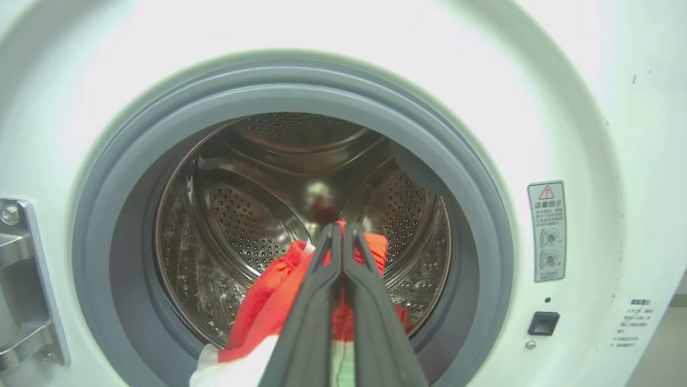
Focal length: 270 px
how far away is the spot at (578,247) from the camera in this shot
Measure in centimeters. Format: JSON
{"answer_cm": 18.0}

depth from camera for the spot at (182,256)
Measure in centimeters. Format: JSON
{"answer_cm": 28.3}

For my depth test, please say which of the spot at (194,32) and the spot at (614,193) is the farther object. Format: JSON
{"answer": "spot at (614,193)"}

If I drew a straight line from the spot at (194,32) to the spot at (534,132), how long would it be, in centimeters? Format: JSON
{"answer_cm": 19.7}

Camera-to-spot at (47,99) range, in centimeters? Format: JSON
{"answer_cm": 13.6}

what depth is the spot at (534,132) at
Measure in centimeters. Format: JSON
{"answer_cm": 15.5}

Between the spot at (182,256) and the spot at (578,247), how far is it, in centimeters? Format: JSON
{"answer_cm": 35.3}

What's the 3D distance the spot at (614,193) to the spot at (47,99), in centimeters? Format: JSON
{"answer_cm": 34.1}

